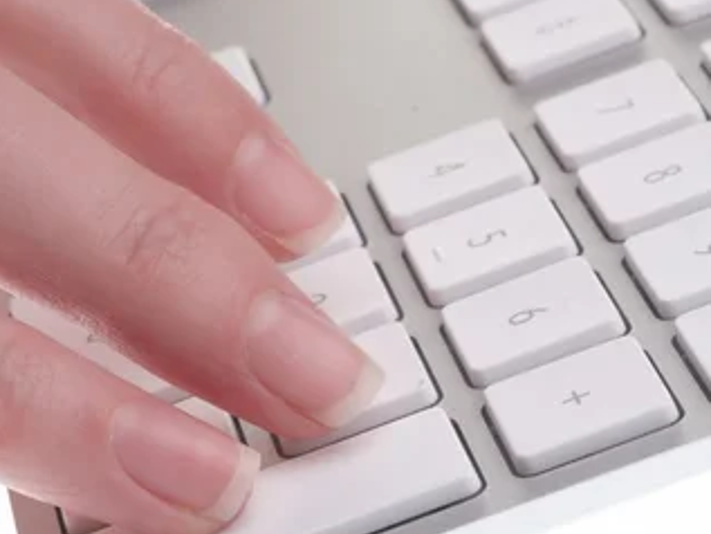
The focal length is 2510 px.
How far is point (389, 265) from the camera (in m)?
0.23
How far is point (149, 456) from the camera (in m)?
0.21
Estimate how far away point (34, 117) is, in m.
0.23
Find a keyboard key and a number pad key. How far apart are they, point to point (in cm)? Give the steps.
Keyboard key: pixel (285, 521), depth ≈ 20.6 cm
Number pad key: pixel (579, 407), depth ≈ 20.6 cm
Offset across the image ≈ 2.6 cm
Depth offset = 20.6 - 20.6 = 0.0 cm
Distance = √(offset across the image² + depth offset²) = √(2.6² + 0.0²) = 2.6 cm
